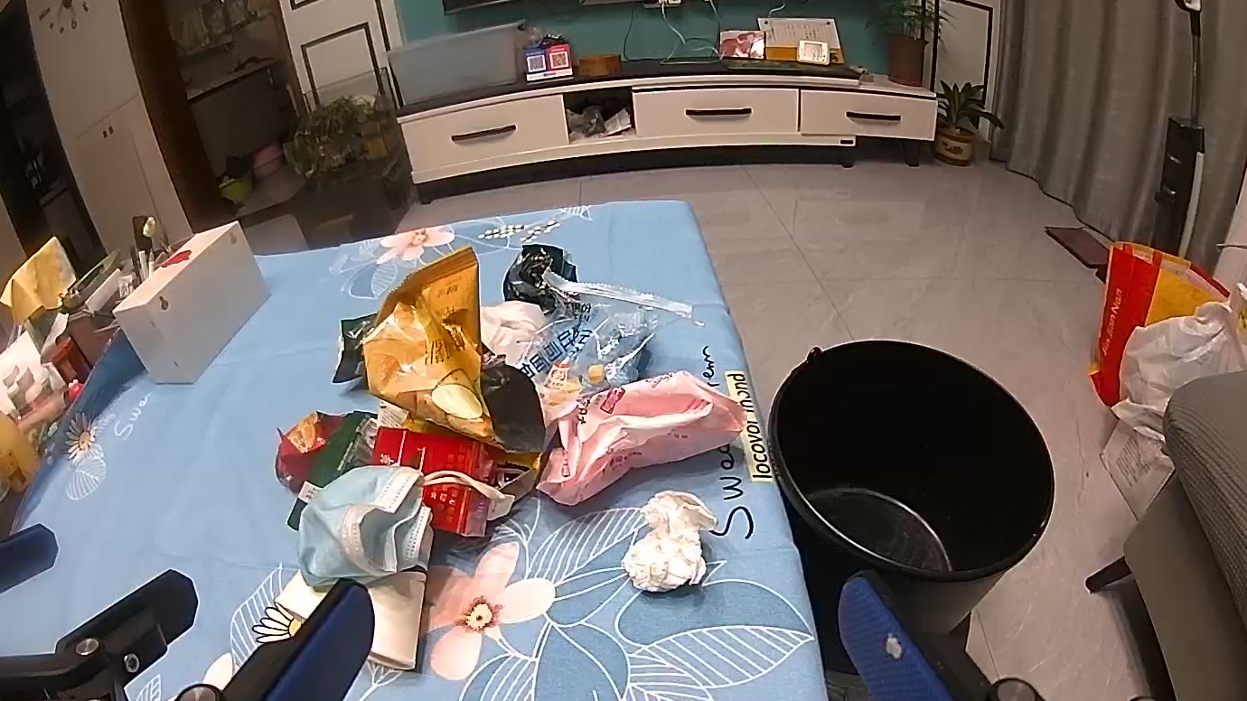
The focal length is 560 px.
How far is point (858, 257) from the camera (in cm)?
135.7
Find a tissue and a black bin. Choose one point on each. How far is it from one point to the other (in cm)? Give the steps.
Tissue: pixel (665, 545), depth ≈ 28.8 cm
Black bin: pixel (907, 467), depth ≈ 46.3 cm
Difference across the image ≈ 24.6 cm
Depth difference = 46.3 - 28.8 = 17.5 cm
Straight-line distance = √(difference across the image² + depth difference²) = √(24.6² + 17.5²) = 30.2 cm
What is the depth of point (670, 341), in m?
0.456
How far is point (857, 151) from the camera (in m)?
1.925
